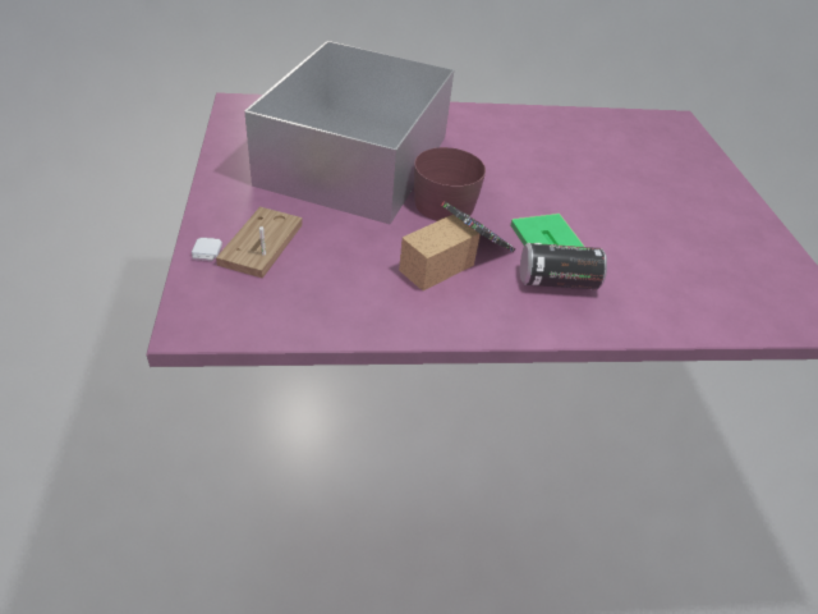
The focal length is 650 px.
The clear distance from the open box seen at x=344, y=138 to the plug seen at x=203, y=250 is 16.4 cm.
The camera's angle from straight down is 46°.
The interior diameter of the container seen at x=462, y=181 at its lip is 12.0 cm.
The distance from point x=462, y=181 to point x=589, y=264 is 31.5 cm.
